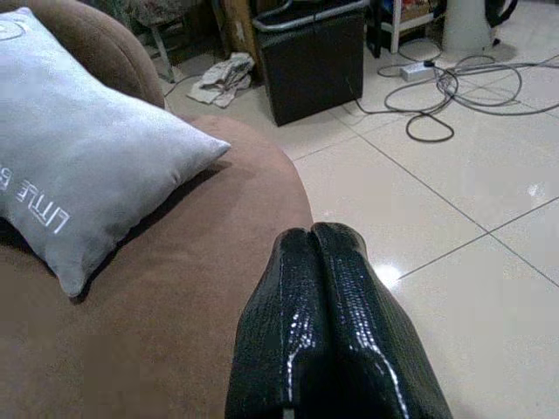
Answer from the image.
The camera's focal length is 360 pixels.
Prompt: Depth to the sofa seat located at (158, 298), please. Measure in centimeters.
Response: From the lens, the sofa seat located at (158, 298) is about 38cm away.

Prompt: What distance is the surface at (18, 62) from the camera at, in centimeters?
Response: The range from the camera to the surface at (18, 62) is 48cm.

Prompt: The surface at (224, 229) or the surface at (360, 143), farther from camera?
Response: In this photo, of the surface at (224, 229) and the surface at (360, 143), the more distant one is the surface at (360, 143).

